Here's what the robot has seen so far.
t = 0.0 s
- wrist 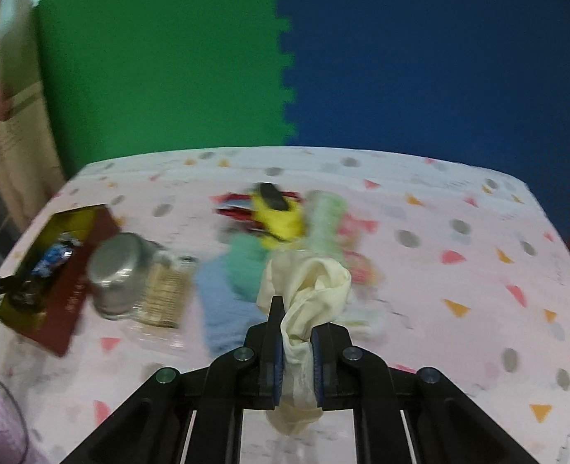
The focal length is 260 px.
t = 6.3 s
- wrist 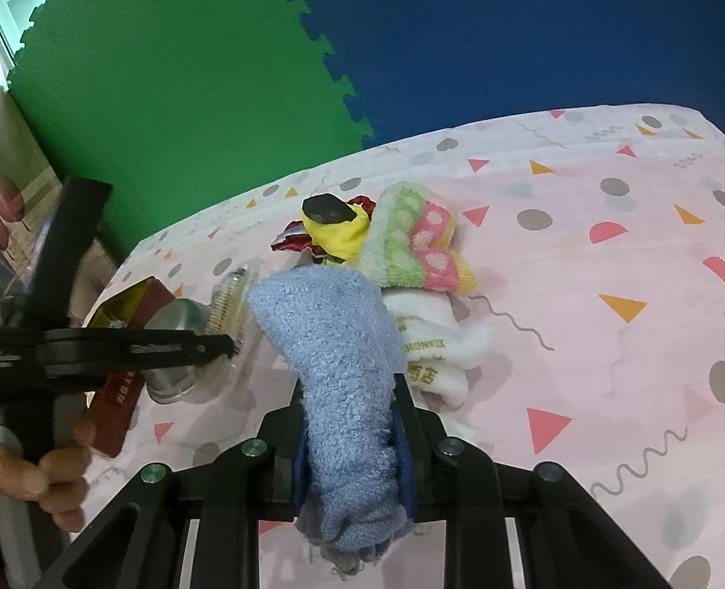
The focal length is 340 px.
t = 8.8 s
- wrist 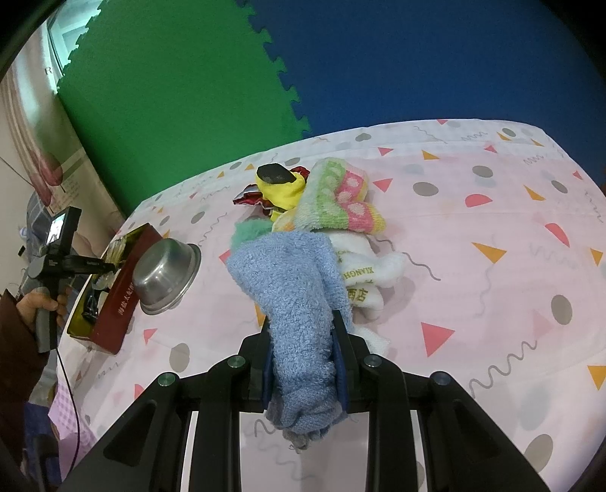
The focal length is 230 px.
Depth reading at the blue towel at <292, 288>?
About 10.7 cm.

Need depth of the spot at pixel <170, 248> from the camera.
The spot at pixel <170, 248> sits about 28.0 cm away.

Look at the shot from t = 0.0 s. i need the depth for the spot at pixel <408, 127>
About 42.8 cm from the camera.

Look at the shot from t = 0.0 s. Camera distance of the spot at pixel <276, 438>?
15.3 cm or so.

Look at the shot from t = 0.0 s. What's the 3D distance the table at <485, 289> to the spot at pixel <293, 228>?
About 24.3 cm apart.

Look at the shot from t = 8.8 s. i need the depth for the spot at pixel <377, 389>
6.3 cm, roughly.

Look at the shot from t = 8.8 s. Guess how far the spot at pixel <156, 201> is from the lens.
58.9 cm or so.

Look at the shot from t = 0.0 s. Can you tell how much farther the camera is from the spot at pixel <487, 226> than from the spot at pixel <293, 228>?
My estimate is 4.1 cm.

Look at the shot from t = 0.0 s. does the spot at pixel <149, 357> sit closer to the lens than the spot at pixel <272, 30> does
Yes

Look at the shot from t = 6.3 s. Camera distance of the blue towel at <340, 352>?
It's 10.5 cm away.

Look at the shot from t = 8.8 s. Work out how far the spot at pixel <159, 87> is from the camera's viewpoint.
Somewhere near 39.3 cm.

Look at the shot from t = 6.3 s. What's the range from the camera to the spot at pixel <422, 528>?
Around 14.0 cm.

